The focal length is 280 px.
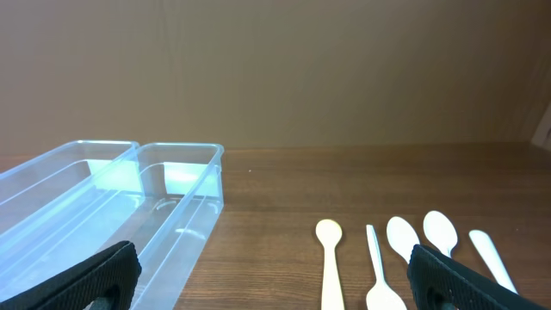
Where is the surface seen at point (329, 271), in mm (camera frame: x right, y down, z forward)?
(64, 134, 317)

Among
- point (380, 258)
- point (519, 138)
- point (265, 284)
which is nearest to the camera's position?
point (265, 284)

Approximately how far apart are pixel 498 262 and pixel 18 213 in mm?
604

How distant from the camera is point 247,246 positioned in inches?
14.24

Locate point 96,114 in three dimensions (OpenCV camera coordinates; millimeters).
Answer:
(-390, -87, 614)

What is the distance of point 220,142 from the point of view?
2.092 ft

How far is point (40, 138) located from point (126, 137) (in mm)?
204

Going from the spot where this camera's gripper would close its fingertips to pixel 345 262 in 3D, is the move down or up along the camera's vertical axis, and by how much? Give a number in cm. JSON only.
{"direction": "down", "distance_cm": 9.4}

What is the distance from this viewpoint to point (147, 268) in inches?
8.87

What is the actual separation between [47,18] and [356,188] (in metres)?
0.655

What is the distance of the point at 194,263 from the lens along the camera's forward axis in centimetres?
33.6

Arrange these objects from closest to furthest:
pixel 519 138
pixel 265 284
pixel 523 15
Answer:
pixel 265 284
pixel 523 15
pixel 519 138

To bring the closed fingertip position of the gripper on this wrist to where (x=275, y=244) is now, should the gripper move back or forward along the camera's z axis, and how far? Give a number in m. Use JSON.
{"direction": "forward", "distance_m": 0.266}

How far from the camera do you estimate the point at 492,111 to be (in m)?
0.589

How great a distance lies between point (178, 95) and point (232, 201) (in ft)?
0.911

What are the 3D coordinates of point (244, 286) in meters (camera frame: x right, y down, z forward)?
(-0.032, 0.146, 0.307)

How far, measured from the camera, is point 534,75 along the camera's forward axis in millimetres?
553

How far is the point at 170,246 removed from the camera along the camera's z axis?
26.6cm

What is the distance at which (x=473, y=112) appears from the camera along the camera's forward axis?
1.938 ft

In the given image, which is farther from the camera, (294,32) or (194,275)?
(294,32)

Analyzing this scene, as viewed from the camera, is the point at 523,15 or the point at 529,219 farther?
the point at 523,15

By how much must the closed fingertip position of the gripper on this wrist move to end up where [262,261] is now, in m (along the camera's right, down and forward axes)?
(-0.013, 0.095, 0.243)

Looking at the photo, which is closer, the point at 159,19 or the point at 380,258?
the point at 380,258

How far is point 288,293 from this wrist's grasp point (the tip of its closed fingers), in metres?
0.233

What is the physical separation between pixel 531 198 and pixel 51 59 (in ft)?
2.961

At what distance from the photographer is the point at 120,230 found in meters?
0.397

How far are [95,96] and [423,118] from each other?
0.709 m
